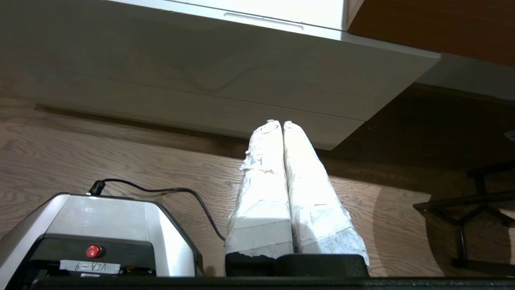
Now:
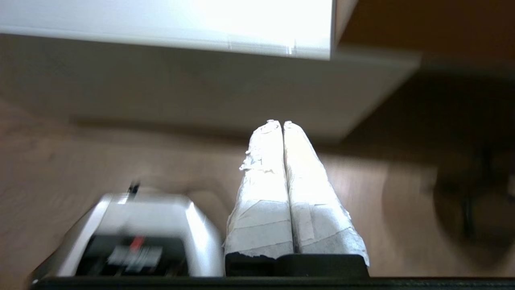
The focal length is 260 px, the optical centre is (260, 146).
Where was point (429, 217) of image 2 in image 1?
[420, 238]
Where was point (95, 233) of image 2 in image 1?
[44, 234]
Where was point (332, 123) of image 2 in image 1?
[329, 126]
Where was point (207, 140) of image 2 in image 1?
[189, 139]
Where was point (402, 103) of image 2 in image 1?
[396, 117]
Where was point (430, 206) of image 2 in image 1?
[422, 226]
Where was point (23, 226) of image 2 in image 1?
out of view
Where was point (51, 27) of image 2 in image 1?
out of view
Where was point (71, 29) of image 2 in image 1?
out of view
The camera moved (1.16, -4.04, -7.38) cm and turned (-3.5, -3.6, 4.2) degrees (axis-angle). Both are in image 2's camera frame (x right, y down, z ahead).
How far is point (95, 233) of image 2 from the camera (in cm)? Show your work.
Same point in image 1: (44, 234)
Lens distortion: small
Corrected for the turn = (44, 234) rotated by (3.5, 3.6, -4.2) degrees = (80, 227)
Parallax in x = 80 - 95 = -15 px
Pixels from centre = 80 - 260 = -180 px
Depth = (focal length * move right - pixels from centre * move ahead) / parallax = (260 * 1.16 - (-180) * (-7.38)) / (-15) = (301.6 - 1328.4) / (-15) = -1026.8 / (-15) = 68.5 cm
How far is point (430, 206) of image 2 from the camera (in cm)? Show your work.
Same point in image 1: (422, 226)
Lens distortion: small
Corrected for the turn = (422, 226) rotated by (3.5, 3.6, -4.2) degrees = (448, 199)
Parallax in x = 448 - 430 = 18 px
Pixels from centre = 448 - 260 = 188 px
Depth = (focal length * move right - pixels from centre * move ahead) / parallax = (260 * 1.16 - 188 * (-7.38)) / 18 = (301.6 - (-1387.44)) / 18 = 1689.04 / 18 = 93.8 cm
